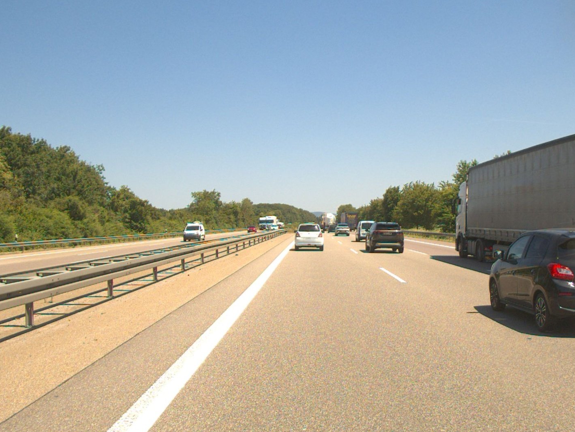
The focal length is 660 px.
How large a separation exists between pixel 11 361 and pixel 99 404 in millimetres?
2443

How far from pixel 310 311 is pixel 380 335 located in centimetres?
262

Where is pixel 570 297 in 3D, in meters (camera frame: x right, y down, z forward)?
(3.84, 1.06, 8.73)

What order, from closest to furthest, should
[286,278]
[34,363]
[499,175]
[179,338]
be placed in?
[34,363], [179,338], [286,278], [499,175]

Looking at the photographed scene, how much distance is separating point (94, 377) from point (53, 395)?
2.30ft

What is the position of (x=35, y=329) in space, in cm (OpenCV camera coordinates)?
(-366, 157, 980)

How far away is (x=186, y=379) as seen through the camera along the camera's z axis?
6858 mm

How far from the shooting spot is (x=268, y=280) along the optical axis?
17.9 meters

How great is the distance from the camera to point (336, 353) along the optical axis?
25.7 ft

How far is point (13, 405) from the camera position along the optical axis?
18.6ft

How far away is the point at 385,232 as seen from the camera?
114 ft

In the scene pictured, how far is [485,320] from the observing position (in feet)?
34.5

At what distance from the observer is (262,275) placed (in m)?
19.5

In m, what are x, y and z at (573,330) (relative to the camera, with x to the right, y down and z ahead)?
(3.80, 1.45, 8.54)

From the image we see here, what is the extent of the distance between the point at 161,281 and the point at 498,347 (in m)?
11.5

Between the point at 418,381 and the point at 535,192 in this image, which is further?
the point at 535,192

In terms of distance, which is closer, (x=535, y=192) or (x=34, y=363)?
(x=34, y=363)

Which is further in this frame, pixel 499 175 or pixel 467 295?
pixel 499 175

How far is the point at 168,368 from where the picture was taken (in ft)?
23.2

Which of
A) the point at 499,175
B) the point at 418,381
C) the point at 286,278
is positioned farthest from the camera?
the point at 499,175

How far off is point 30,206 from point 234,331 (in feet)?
218

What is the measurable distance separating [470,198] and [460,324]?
21412 millimetres

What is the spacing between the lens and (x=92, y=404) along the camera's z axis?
5688mm
